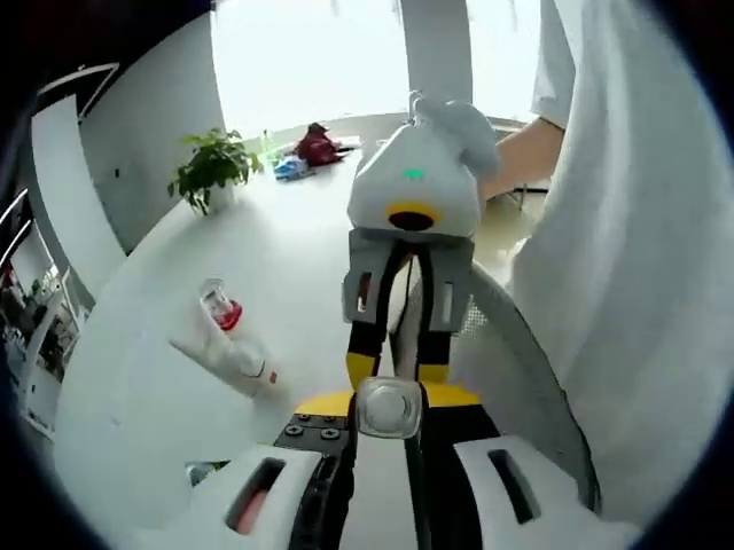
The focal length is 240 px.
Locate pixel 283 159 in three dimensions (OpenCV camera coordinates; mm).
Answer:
(-534, -694, 1287)

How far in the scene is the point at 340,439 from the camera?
63 millimetres

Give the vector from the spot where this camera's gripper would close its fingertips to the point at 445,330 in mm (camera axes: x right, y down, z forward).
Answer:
(51, -13, 28)

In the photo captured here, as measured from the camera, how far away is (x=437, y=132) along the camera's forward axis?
0.110 meters

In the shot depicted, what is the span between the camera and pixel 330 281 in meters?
0.466

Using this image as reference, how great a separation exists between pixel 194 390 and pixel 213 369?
183mm

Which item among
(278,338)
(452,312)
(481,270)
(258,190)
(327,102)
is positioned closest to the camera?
(452,312)

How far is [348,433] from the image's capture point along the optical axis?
0.067 meters

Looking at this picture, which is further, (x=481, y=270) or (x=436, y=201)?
(x=481, y=270)

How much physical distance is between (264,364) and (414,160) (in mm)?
262

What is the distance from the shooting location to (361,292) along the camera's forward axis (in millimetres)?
165

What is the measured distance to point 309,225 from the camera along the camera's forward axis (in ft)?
2.105

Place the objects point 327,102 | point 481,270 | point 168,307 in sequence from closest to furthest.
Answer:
point 481,270 < point 168,307 < point 327,102

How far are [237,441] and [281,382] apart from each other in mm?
119

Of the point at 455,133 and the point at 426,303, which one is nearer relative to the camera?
the point at 455,133

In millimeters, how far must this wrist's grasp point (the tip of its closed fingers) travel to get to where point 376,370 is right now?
42

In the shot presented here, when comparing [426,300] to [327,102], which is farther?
[327,102]

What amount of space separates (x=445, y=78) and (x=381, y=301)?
240.1cm

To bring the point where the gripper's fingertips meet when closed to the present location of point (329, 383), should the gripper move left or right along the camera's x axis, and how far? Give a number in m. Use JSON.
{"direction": "left", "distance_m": 0.056}

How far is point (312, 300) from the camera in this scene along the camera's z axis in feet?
1.415

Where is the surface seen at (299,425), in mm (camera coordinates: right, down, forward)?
(-25, 52, 68)

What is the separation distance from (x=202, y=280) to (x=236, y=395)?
35.8cm

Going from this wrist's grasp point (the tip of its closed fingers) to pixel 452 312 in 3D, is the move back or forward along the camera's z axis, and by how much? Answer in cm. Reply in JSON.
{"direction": "forward", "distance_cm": 3.0}

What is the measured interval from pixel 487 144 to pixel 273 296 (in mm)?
444

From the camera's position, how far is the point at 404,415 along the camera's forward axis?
0.297 ft

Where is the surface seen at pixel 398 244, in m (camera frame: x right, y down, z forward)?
(0.018, -0.020, 0.165)

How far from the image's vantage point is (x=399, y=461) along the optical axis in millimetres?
223
